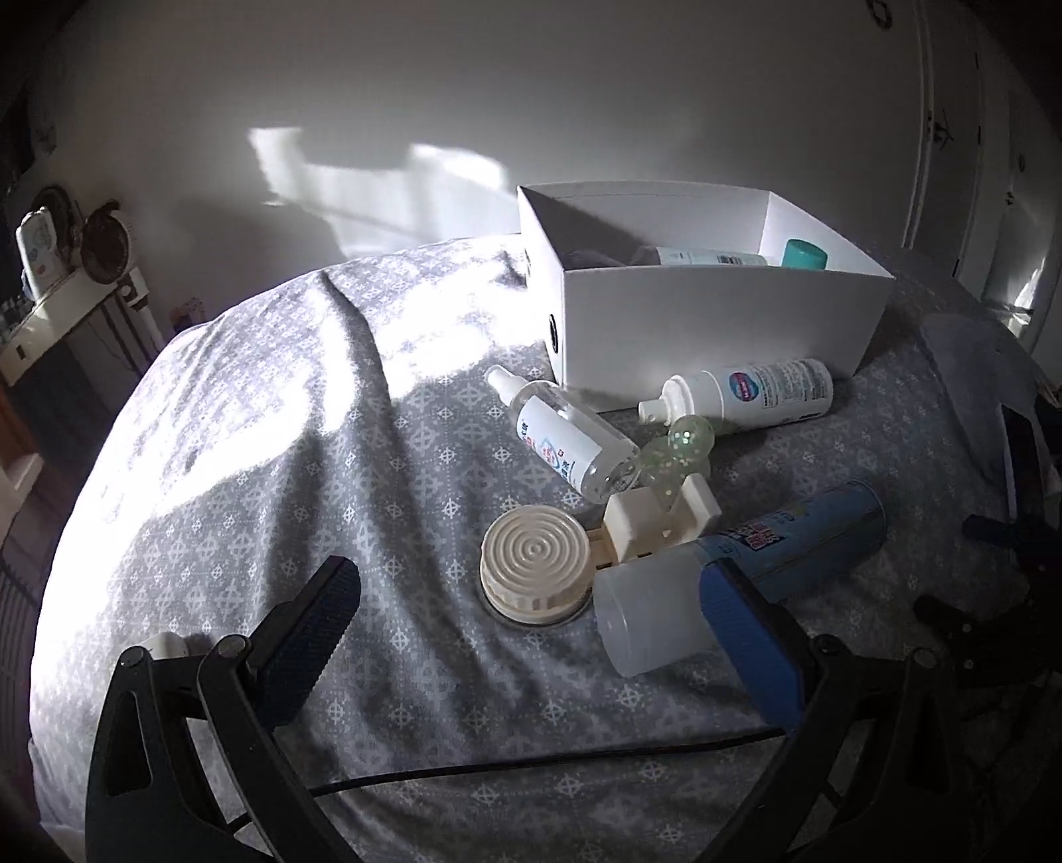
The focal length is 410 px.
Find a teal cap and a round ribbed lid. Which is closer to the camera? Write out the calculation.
Teal cap: pixel (804, 254), depth ≈ 25.8 cm
Round ribbed lid: pixel (535, 565), depth ≈ 18.3 cm
Compare the depths: 18.3 < 25.8
Closer: round ribbed lid
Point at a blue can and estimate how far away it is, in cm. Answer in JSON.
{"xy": [790, 538], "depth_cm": 16.0}
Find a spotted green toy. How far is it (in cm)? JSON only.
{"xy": [681, 449], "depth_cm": 22.1}
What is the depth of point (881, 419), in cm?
27.6
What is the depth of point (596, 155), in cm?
68.5
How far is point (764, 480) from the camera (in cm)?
24.2
